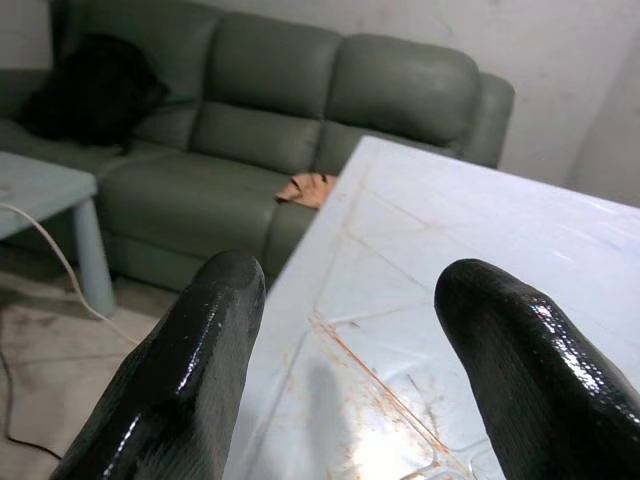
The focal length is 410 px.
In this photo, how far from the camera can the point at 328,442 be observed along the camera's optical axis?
0.20 meters

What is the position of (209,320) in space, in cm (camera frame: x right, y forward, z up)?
(-1.9, 6.8, -1.3)

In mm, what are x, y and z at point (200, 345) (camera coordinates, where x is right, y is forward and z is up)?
(-19, 63, -16)

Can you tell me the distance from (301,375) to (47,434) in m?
0.93

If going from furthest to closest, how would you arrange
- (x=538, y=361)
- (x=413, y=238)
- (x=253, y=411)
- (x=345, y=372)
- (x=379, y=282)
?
(x=413, y=238), (x=379, y=282), (x=345, y=372), (x=253, y=411), (x=538, y=361)

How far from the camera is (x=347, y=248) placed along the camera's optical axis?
15.33 inches

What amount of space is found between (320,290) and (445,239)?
0.20 meters

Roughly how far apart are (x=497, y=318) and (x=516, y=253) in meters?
0.43

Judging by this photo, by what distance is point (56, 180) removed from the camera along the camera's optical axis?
3.207 ft

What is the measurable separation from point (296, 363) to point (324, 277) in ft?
0.33

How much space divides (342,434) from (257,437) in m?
0.04

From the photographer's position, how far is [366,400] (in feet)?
0.76

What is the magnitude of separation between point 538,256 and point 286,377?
36.1cm

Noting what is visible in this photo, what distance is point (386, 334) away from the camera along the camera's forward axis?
287mm

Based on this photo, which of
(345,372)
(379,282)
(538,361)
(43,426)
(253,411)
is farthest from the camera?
(43,426)

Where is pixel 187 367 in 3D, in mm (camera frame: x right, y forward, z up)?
(-20, 60, -19)

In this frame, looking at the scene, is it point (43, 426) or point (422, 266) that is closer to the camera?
point (422, 266)

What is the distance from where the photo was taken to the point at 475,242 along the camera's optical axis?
46.6 cm

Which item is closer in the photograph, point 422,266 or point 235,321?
point 235,321

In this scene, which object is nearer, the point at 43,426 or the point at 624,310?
the point at 624,310

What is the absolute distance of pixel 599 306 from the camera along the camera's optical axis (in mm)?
388

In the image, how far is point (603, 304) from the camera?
1.293 feet

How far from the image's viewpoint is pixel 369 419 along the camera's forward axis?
220 mm
